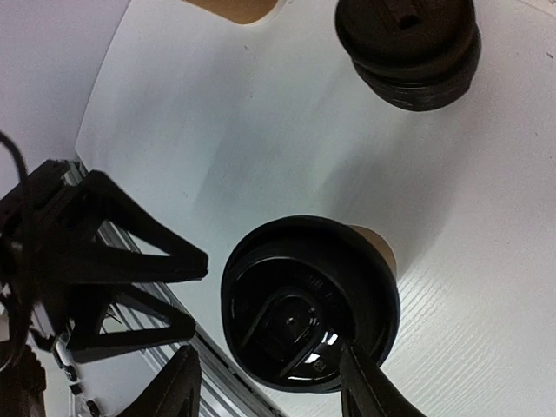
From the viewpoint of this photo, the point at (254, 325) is 12.6 cm away.
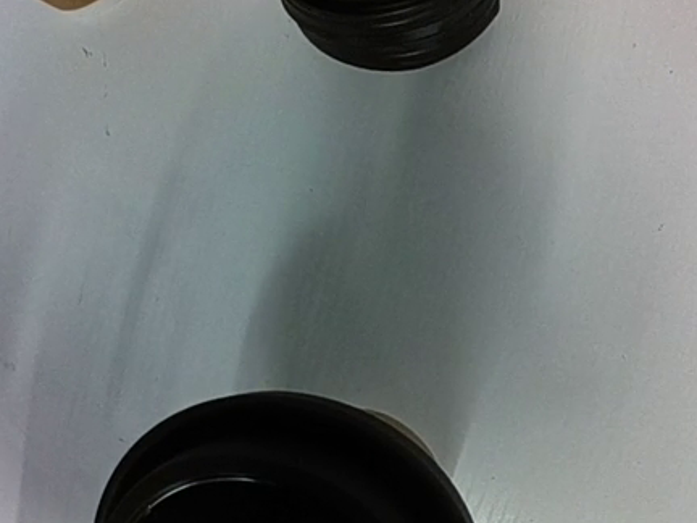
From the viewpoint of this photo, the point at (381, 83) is 21.1 cm away.
